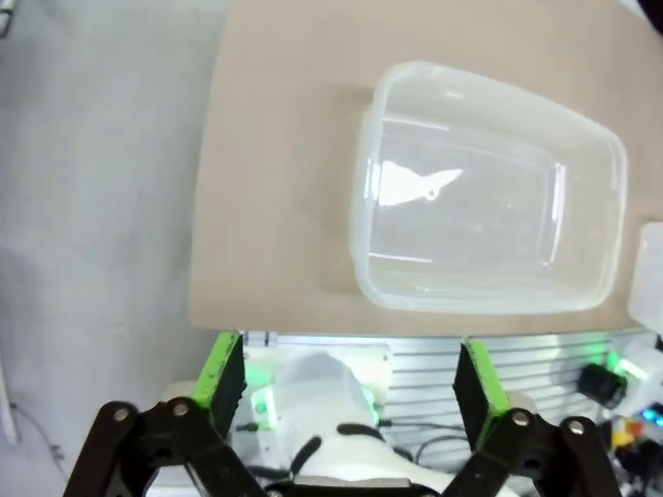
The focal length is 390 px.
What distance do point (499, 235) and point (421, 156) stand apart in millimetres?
144

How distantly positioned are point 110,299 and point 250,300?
1.06 meters

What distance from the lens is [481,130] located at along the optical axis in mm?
432

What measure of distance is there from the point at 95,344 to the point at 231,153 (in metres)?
1.21

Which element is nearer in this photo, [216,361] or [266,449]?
[216,361]

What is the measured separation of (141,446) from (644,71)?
852 mm

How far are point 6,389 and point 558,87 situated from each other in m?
1.95

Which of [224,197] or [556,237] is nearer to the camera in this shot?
[224,197]

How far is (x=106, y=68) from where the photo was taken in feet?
3.56

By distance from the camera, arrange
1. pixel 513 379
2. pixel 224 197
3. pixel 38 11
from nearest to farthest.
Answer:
1. pixel 224 197
2. pixel 513 379
3. pixel 38 11

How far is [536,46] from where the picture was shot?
1.439 feet

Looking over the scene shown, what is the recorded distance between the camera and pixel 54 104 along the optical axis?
1.06 metres

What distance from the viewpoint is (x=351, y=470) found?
32.9cm

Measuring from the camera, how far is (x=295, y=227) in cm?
39.6

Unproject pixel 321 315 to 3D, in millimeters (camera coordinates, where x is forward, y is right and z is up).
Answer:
(415, -11, -72)

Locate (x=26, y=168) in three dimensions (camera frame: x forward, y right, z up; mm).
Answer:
(1060, -1079, 286)

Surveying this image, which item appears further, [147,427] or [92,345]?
[92,345]

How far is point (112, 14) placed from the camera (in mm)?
1051

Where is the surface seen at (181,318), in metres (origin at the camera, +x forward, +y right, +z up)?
(1.270, -0.520, -0.244)

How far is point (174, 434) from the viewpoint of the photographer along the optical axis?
0.286ft

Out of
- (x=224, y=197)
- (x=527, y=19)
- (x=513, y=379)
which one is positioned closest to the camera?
(x=224, y=197)

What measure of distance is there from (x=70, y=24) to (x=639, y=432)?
2.20 m

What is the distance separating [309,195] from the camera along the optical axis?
0.40m
